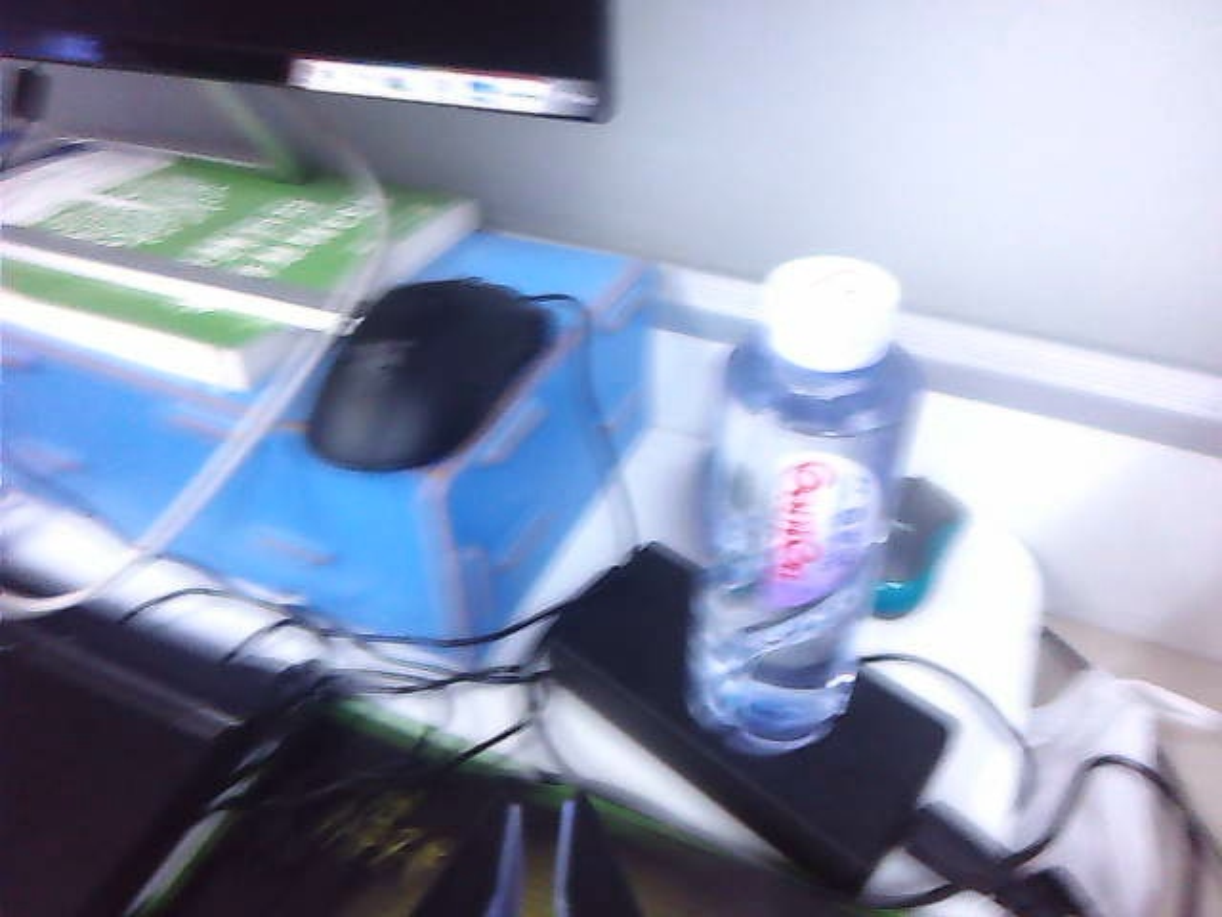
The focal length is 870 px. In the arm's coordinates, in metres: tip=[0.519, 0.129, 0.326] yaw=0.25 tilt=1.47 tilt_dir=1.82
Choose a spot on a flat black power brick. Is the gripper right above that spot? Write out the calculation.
Flat black power brick: pixel (799, 799)
Where the gripper would land: below the picture
Offset right in the picture ~ 0.069 m
Offset up in the picture ~ 0.125 m
Picture right, in the arm's axes = (cos(yaw), sin(yaw)) = (cos(0.25), sin(0.25)) = (0.969, 0.247)
Picture up, in the arm's axes = (-sin(yaw), cos(yaw)) = (-0.247, 0.969)
Move = offset right * picture right + offset up * picture up = 0.069 * (0.969, 0.247) + 0.125 * (-0.247, 0.969) = (0.036, 0.138) m
New position = tip + move = (0.519, 0.129) + (0.036, 0.138) = (0.555, 0.267) m
Length of the move = sqrt(0.036**2 + 0.138**2) = 0.143 m
Lined up (within 0.02 m)? 0.143 >= 0.02, so no
